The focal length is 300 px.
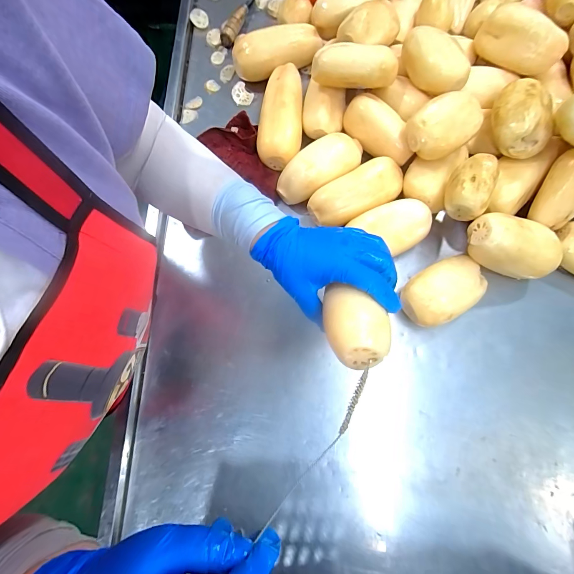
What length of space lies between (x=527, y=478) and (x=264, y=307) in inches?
17.34

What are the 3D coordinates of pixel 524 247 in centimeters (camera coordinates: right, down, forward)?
(31.9, -5.3, 40.7)

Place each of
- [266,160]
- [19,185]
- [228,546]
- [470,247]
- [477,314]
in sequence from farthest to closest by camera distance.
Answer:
[266,160] → [477,314] → [470,247] → [228,546] → [19,185]

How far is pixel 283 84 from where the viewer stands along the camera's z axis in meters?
0.526

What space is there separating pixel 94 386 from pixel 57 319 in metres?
0.067

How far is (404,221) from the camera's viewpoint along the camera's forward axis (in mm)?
445

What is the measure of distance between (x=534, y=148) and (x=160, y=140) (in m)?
0.511

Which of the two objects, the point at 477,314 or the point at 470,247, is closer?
the point at 470,247

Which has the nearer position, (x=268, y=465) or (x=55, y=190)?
(x=55, y=190)

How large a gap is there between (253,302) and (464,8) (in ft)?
2.213

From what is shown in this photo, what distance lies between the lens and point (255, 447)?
440mm

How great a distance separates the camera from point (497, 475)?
0.421 m

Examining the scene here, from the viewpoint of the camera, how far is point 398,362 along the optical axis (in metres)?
0.462

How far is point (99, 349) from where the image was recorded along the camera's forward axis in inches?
8.89

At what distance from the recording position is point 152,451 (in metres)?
0.440

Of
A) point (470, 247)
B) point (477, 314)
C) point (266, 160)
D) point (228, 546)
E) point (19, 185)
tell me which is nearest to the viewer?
point (19, 185)

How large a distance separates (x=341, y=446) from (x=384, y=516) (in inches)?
4.07

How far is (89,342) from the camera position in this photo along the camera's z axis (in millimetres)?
216

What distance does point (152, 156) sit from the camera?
0.324 meters

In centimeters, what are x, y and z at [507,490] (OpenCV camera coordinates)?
(30.4, 28.0, 41.7)

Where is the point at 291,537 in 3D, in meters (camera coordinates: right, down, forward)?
(0.006, 0.335, 0.406)

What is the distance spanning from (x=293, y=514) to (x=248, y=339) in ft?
0.807
